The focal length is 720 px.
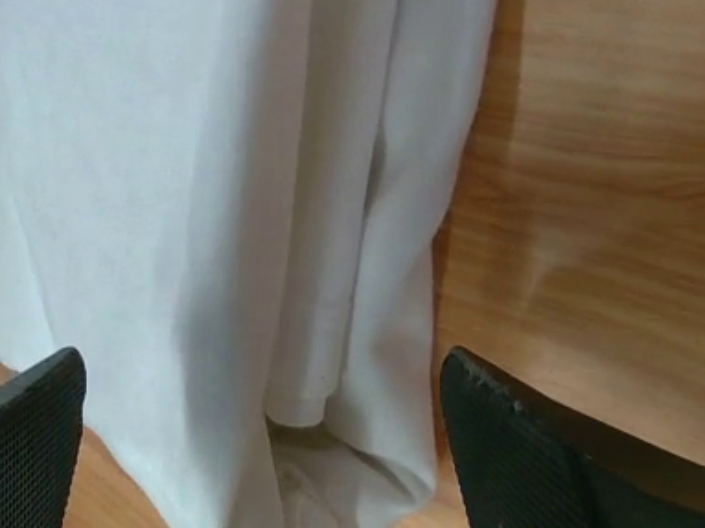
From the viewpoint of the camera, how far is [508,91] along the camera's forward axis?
0.146 meters

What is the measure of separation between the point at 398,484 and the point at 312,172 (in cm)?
8.0

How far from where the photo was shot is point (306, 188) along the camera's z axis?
14.0 centimetres

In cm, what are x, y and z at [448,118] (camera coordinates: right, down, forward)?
(1.8, -2.8, 14.1)

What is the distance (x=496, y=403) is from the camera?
119mm

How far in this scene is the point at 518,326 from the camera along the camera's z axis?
6.40 inches

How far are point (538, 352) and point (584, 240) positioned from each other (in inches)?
1.13

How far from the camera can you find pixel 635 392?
0.151 m

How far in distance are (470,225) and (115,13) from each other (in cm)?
9.5

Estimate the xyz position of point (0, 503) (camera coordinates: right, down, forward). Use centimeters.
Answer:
(-5.0, 3.4, 9.6)

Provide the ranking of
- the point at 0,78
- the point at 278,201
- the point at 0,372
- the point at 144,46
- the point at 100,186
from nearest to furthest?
the point at 278,201 < the point at 144,46 < the point at 100,186 < the point at 0,78 < the point at 0,372

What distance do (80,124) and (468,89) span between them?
0.103 m

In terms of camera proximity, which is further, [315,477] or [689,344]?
[315,477]

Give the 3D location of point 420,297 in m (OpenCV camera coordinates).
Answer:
(0.015, 0.007, 0.161)

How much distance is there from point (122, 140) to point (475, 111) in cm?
8.4

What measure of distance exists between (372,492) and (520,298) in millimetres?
57

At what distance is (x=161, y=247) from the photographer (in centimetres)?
15.9

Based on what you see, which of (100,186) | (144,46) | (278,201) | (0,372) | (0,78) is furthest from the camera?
(0,372)

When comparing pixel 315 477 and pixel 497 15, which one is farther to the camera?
pixel 315 477

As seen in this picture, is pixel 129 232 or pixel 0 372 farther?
pixel 0 372

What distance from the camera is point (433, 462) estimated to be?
0.575 ft

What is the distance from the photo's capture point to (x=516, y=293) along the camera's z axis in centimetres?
16.0

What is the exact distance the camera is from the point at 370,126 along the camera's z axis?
0.456 ft
